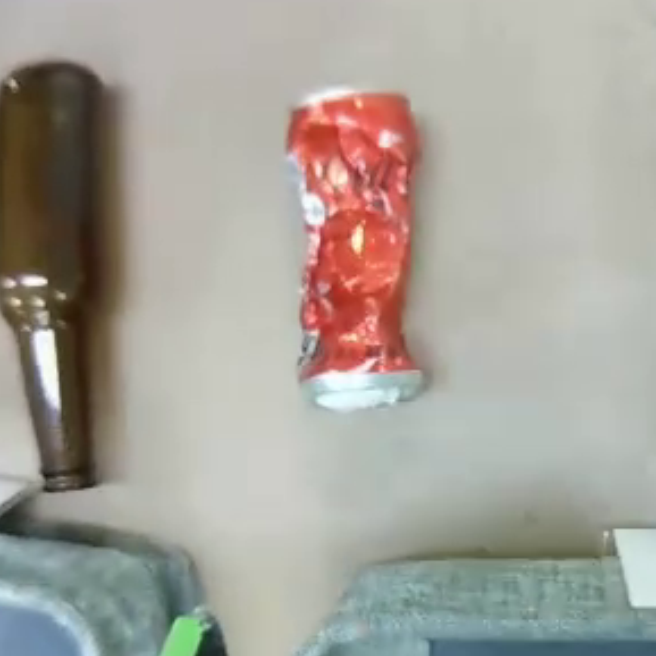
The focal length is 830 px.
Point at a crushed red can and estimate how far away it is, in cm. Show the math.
Pixel: (350, 139)
Edge pixels: (352, 91), (361, 406)
Size in pixels = √((361 - 352)² + (406 - 91)²) = 315 px
Physical size ≈ 12.6 cm
Depth = focal length · physical size / size in pixels = 830 · 12.6 / 315 = 33.2 cm
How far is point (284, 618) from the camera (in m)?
0.36
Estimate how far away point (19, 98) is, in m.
0.32
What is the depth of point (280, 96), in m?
0.36
